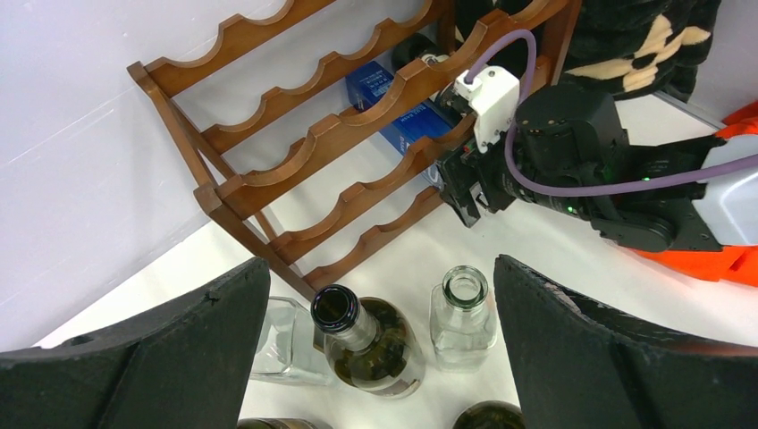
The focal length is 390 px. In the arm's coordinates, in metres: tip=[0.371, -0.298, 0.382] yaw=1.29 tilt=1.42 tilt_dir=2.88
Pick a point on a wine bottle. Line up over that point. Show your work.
Wine bottle: pixel (372, 350)
Spot straight below the gripper: (434, 383)
Offset right in the image ≈ -0.034 m
Offset up in the image ≈ 0.000 m
Image right, in the arm's axes = (cos(yaw), sin(yaw)) = (cos(1.29), sin(1.29)) = (0.277, 0.961)
Image up, in the arm's axes = (-sin(yaw), cos(yaw)) = (-0.961, 0.277)
Move = offset right · image right + offset up · image up = -0.034 · (0.277, 0.961) + 0.000 · (-0.961, 0.277) = (-0.009, -0.033) m
Target = tip + move = (0.371, -0.298) + (-0.009, -0.033) = (0.362, -0.331) m
Distance to move = √((-0.009)² + (-0.033)²) = 0.034 m
Already lined up (within 0.02 m)? 0.034 ≥ 0.02, so no
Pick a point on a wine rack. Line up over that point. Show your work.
Wine rack: pixel (232, 200)
Spot straight below the gripper: (434, 383)
Offset right in the image ≈ -0.142 m
Offset up in the image ≈ 0.112 m
Image right, in the arm's axes = (cos(yaw), sin(yaw)) = (cos(1.29), sin(1.29)) = (0.277, 0.961)
Image up, in the arm's axes = (-sin(yaw), cos(yaw)) = (-0.961, 0.277)
Move = offset right · image right + offset up · image up = -0.142 · (0.277, 0.961) + 0.112 · (-0.961, 0.277) = (-0.147, -0.105) m
Target = tip + move = (0.371, -0.298) + (-0.147, -0.105) = (0.224, -0.403) m
Distance to move = √((-0.147)² + (-0.105)²) = 0.181 m
Already lined up (within 0.02 m)? 0.181 ≥ 0.02, so no
